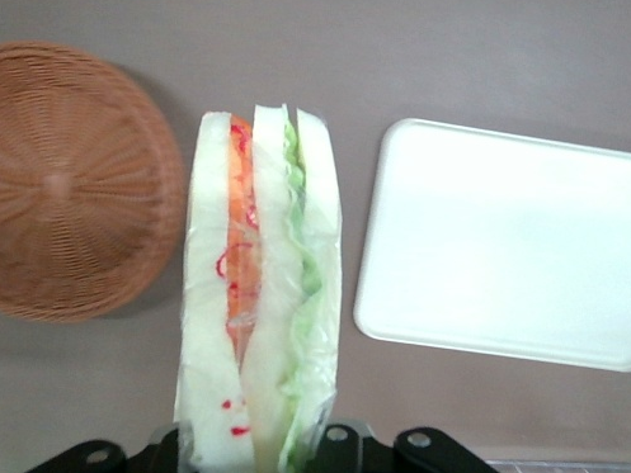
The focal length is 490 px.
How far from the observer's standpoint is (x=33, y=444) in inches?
25.19

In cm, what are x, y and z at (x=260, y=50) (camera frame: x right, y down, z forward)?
(-6.0, -20.5, 54.0)

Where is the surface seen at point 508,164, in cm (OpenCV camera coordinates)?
(22.3, -8.4, 56.3)

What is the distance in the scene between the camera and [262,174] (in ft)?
0.507

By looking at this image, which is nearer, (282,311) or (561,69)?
(282,311)

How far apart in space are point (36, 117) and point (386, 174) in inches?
15.52

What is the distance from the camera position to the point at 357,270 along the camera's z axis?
1.938 ft

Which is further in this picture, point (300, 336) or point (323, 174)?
point (323, 174)

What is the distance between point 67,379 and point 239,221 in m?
0.584

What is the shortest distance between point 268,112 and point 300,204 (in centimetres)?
4.3

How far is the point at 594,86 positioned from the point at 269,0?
1.234ft

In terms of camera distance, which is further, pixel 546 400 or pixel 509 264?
pixel 546 400

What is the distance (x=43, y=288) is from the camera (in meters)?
0.566

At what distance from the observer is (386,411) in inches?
24.77

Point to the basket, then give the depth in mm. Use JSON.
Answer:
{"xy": [42, 175], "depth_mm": 557}

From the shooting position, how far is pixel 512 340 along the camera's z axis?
0.608m

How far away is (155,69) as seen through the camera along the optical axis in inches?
21.43

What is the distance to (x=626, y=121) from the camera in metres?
0.554
